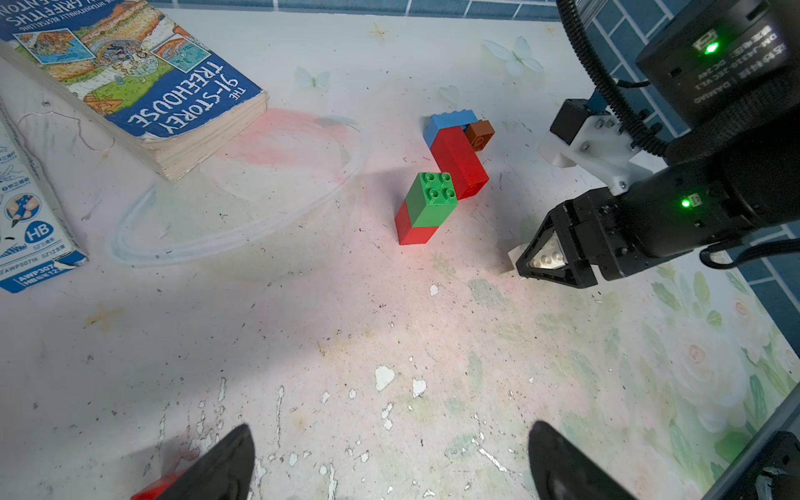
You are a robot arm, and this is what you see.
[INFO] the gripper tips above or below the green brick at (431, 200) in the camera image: Below.
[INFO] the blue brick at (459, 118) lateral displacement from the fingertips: Right: 8.7cm.
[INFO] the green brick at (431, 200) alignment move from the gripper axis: Right: 3.5cm / up: 2.6cm.
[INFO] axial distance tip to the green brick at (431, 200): 17.9cm.
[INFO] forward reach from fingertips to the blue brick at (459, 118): 33.3cm.
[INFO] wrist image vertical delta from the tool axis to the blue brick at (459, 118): Up: 8.5cm.
